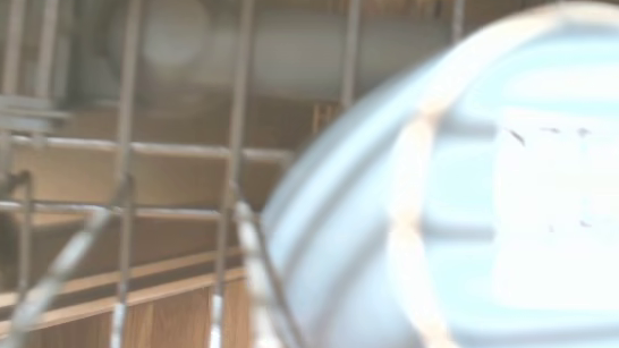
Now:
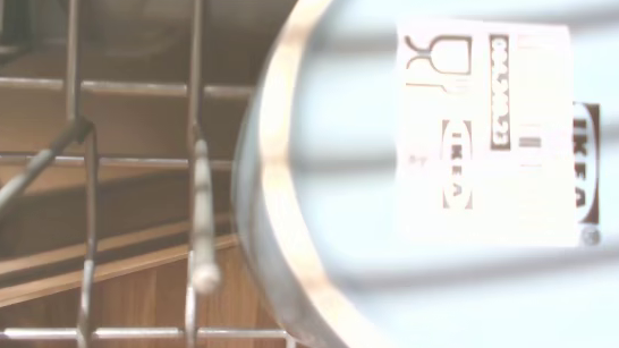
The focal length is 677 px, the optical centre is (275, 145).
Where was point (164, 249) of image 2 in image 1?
[172, 284]
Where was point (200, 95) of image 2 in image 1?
[240, 159]
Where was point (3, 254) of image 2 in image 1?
[18, 287]
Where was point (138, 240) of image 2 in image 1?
[147, 275]
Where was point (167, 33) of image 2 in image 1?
[209, 99]
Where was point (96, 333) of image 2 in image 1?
out of view
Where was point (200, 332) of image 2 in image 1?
out of view
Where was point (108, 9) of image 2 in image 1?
[158, 77]
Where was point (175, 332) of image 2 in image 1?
out of view
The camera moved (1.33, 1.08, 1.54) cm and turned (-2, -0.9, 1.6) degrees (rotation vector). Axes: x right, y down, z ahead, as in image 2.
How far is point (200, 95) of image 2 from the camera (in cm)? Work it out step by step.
Same point in image 1: (240, 159)
Lens distortion: small
With the camera's turn undone = (240, 159) rotated by (2, 0.9, -1.6) degrees = (251, 136)
Parallax in x = 251 - 200 = 51 px
Pixels from centre = 251 - 275 = -24 px
Depth = (focal length * move right - pixels from centre * move ahead) / parallax = (677 * 1.33 - (-24) * 1.54) / 51 = (900.41 - (-36.96)) / 51 = 937.37 / 51 = 18.4 cm
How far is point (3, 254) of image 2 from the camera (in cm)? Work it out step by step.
Same point in image 1: (18, 287)
Lens distortion: small
With the camera's turn undone = (18, 287) rotated by (2, 0.9, -1.6) degrees = (35, 269)
Parallax in x = 35 - 3 = 32 px
Pixels from centre = 35 - 275 = -240 px
Depth = (focal length * move right - pixels from centre * move ahead) / parallax = (677 * 1.33 - (-240) * 1.54) / 32 = (900.41 - (-369.6)) / 32 = 1270.01 / 32 = 39.7 cm
